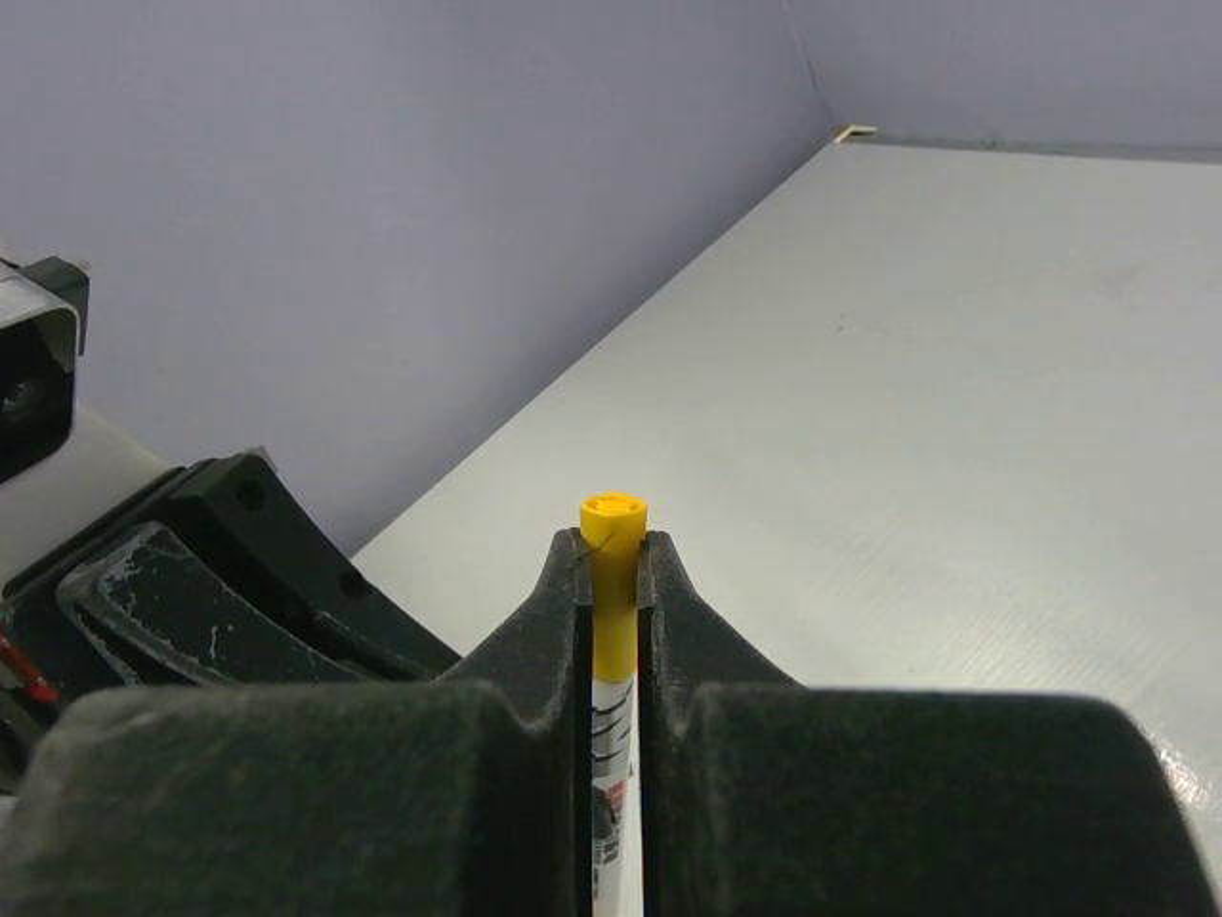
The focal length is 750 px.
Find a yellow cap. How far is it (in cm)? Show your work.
Location: (613, 516)
Opposite edges: (613, 493), (613, 681)
Apparent span = 681 - 493 = 188 px
Physical span ~ 3.4 cm
Distance from the camera = focal length * physical span / apparent span = 750 * 3.4 / 188 = 13.6 cm
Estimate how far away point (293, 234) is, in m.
0.606
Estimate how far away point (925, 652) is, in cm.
36.2
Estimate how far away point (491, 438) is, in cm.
71.6
